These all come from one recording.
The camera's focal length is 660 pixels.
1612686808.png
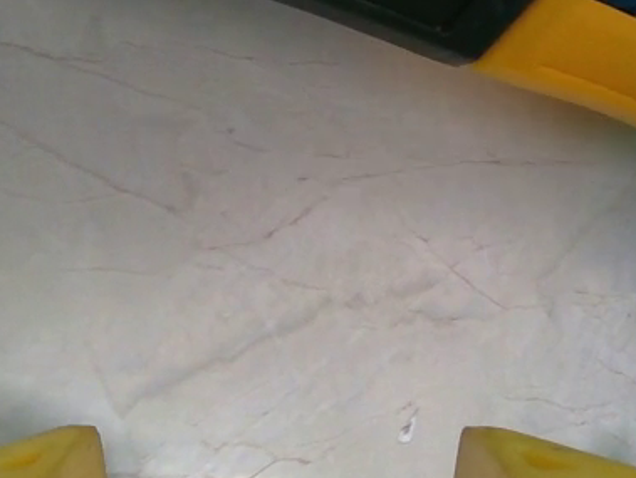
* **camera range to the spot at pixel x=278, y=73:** 17.6 cm
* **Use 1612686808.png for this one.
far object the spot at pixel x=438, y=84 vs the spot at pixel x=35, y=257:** the spot at pixel x=438, y=84
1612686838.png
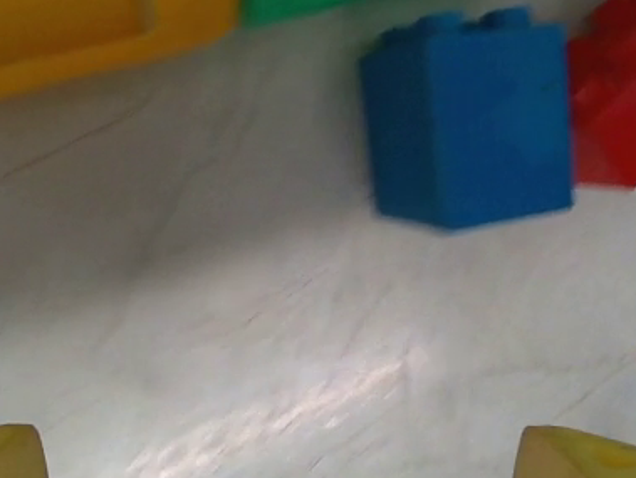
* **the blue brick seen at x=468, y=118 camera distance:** 12.9 cm
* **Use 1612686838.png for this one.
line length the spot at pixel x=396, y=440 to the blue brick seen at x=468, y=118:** 8.6 cm
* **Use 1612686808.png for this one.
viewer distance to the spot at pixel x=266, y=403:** 18.4 cm
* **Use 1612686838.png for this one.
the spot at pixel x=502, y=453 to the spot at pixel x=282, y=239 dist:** 8.8 cm
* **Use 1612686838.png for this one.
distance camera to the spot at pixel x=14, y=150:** 13.0 cm
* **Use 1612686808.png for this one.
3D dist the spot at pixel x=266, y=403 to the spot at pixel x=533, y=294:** 11.0 cm
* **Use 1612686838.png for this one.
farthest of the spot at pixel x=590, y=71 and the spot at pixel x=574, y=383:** the spot at pixel x=574, y=383
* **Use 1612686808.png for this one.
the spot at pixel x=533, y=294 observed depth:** 24.0 cm
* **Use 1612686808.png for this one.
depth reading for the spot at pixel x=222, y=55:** 16.7 cm
